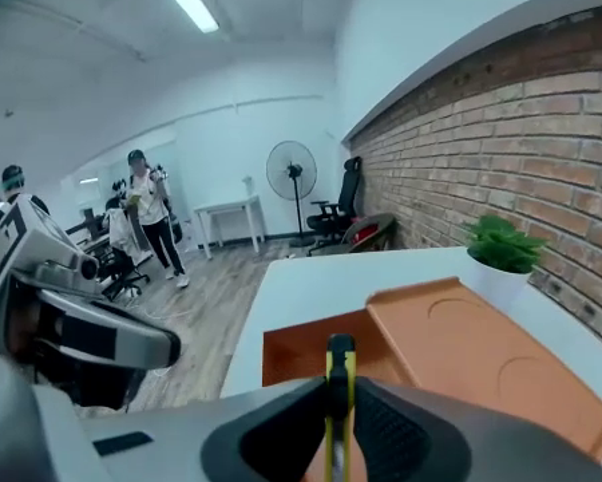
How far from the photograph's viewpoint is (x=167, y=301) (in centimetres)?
193.9

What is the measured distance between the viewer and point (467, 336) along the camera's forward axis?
0.442ft

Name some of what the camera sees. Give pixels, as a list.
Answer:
- utility knife [337, 427]

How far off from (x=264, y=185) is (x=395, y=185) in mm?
2236

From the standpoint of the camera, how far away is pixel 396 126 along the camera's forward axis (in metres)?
1.25

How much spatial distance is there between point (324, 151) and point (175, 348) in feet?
10.54

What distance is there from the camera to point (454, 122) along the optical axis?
67.5cm

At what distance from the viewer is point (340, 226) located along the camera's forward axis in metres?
2.38

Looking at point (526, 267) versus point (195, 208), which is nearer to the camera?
point (526, 267)

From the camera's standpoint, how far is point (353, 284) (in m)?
0.40

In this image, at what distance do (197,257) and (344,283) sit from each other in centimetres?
323.2

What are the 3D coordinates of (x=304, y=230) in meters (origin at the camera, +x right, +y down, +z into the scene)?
(0.050, -0.163, 3.288)

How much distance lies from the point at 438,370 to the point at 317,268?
381 mm

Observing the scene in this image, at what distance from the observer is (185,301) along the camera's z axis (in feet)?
6.22

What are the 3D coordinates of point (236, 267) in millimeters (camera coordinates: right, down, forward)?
(-825, 313, 2551)

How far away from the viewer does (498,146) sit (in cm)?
46.1

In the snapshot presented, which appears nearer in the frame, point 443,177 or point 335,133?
point 443,177

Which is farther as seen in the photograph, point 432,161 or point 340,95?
point 340,95
